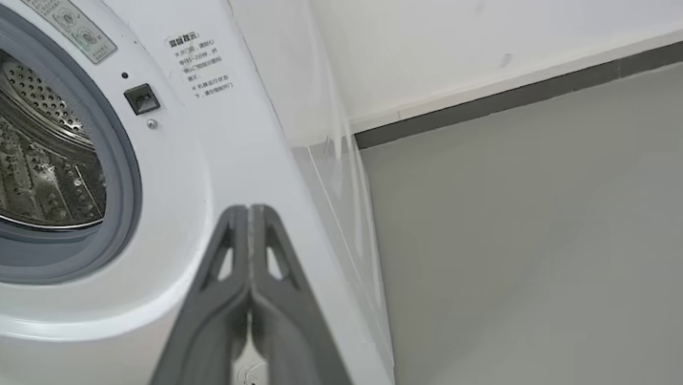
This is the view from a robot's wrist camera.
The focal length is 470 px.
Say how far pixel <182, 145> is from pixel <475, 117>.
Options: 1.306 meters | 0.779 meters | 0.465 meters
0.779 meters
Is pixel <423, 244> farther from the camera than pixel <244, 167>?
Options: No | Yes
Yes
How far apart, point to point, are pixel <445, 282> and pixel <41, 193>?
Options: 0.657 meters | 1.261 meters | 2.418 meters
0.657 meters
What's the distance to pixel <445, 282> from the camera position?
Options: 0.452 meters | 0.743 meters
0.743 meters
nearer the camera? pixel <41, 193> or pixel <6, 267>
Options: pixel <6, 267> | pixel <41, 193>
pixel <6, 267>
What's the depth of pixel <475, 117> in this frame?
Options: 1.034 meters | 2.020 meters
1.034 meters
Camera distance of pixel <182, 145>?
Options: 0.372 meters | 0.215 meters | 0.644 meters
0.372 meters
